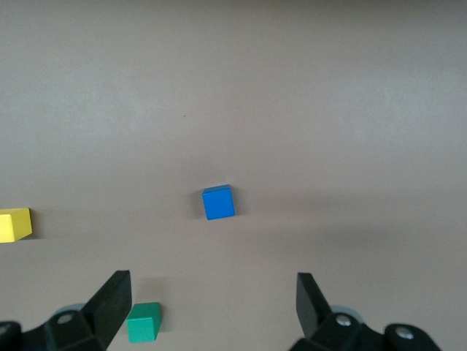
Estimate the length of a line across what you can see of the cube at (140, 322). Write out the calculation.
Actual size ≈ 6.4 cm
Edges: (127, 324), (161, 321)
Apparent size = √((161 − 127)² + (324 − 321)²) = 34 px
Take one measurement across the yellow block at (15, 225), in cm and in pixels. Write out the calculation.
Actual size ≈ 5.6 cm
Edges: (14, 208), (16, 239)
Apparent size = √((16 − 14)² + (239 − 208)²) = 31 px
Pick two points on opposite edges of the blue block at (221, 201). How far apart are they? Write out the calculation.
Actual size ≈ 4.8 cm
Edges: (204, 204), (232, 200)
Apparent size = √((232 − 204)² + (204 − 200)²) = 28 px
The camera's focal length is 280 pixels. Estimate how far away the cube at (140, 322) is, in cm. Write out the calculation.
Depth = focal length × actual size ÷ apparent size = 280 × 6.4 ÷ 34 = 52.7 cm
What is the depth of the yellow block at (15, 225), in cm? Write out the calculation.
Depth = focal length × actual size ÷ apparent size = 280 × 5.6 ÷ 31 = 50.6 cm
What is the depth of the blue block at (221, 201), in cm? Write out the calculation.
Depth = focal length × actual size ÷ apparent size = 280 × 4.8 ÷ 28 = 48.0 cm
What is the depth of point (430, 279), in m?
0.587
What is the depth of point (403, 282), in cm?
58.4
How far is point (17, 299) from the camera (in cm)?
54.6
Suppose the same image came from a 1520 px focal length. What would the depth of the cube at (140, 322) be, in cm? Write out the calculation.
Depth = focal length × actual size ÷ apparent size = 1520 × 6.4 ÷ 34 = 286.1 cm
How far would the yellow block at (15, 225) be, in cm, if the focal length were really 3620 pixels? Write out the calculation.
Depth = focal length × actual size ÷ apparent size = 3620 × 5.6 ÷ 31 = 653.9 cm
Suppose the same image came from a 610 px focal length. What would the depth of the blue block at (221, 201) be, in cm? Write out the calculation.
Depth = focal length × actual size ÷ apparent size = 610 × 4.8 ÷ 28 = 104.6 cm
